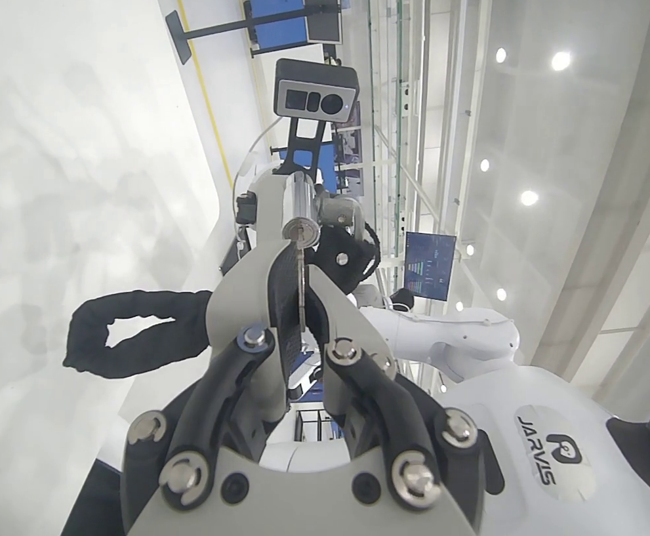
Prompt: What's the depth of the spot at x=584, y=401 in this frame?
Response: roughly 39.0 cm

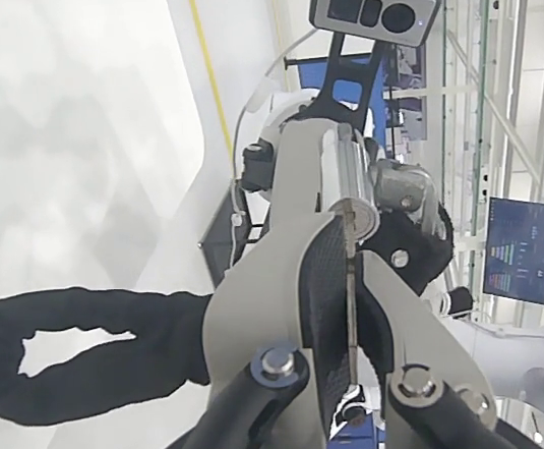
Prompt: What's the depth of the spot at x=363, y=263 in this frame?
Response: roughly 12.7 cm

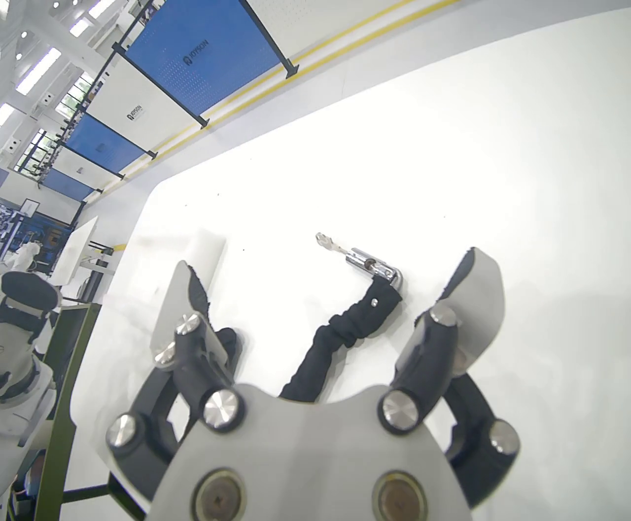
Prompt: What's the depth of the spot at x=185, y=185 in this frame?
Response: roughly 54.9 cm

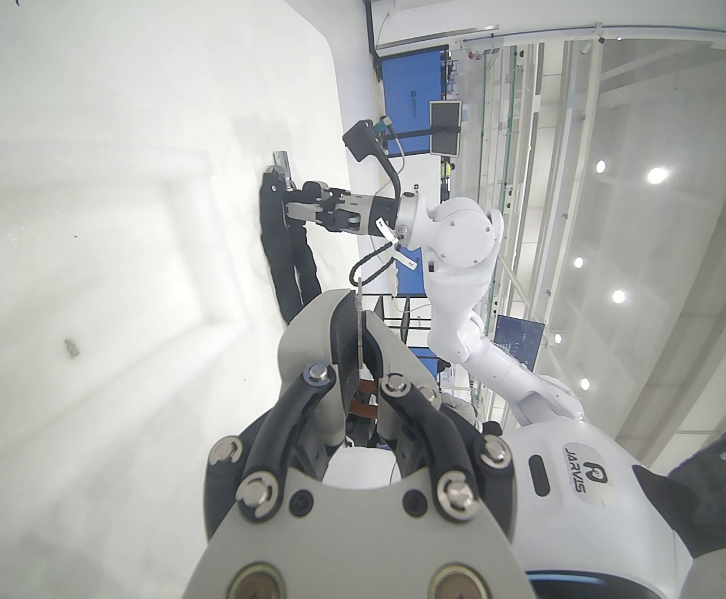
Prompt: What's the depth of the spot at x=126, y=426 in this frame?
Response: roughly 18.7 cm

